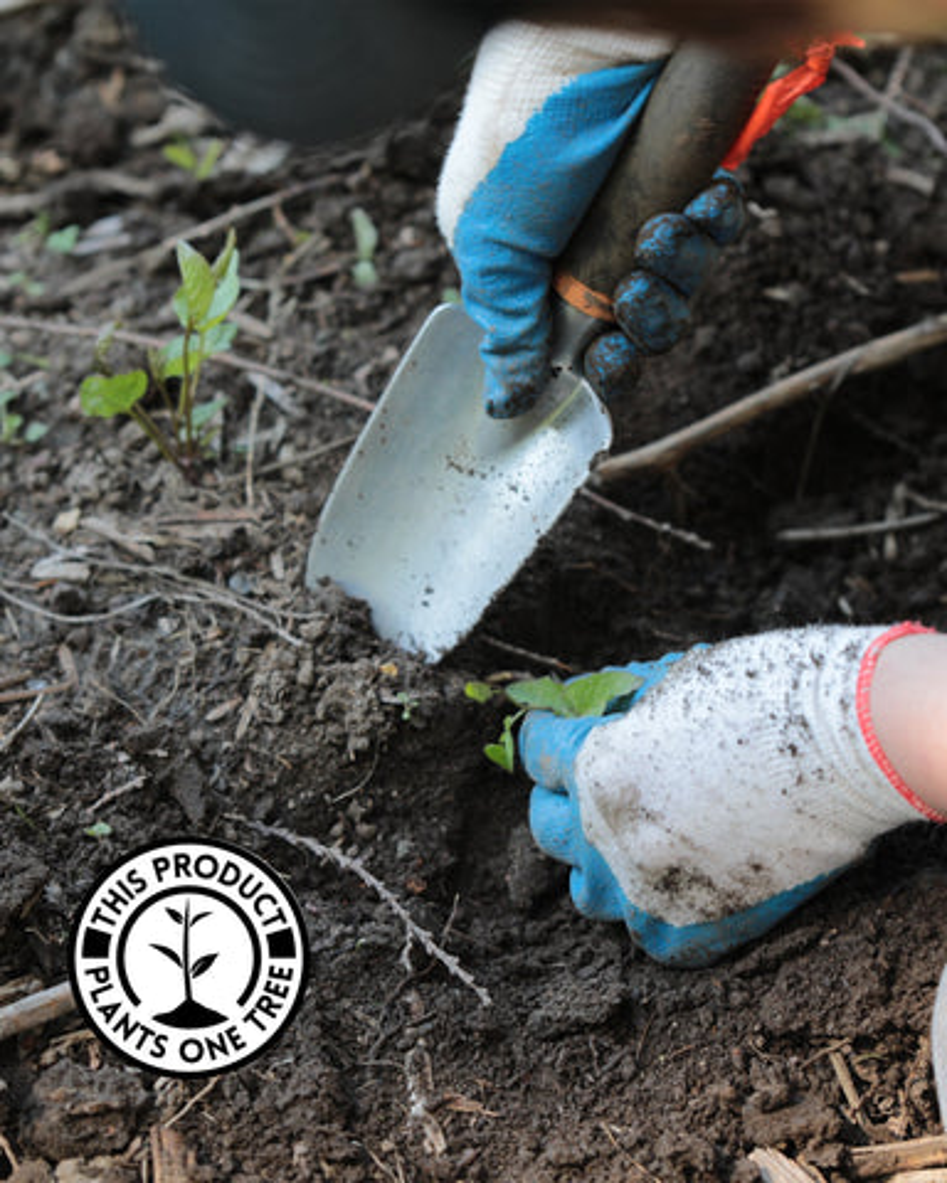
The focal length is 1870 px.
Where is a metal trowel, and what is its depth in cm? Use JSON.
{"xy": [524, 469], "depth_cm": 68.8}
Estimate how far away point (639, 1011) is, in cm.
61.2
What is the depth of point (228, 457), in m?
0.751
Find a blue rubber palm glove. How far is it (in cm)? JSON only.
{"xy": [718, 789], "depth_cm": 58.3}
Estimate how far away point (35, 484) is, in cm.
74.2
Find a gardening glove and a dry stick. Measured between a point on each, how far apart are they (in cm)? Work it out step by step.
Gardening glove: pixel (546, 195), depth ≈ 64.4 cm
Dry stick: pixel (381, 893), depth ≈ 63.0 cm
Difference across the image ≈ 24.5 cm
Depth difference = 64.4 - 63.0 = 1.4 cm
Total distance = √(difference across the image² + depth difference²) = √(24.5² + 1.4²) = 24.5 cm
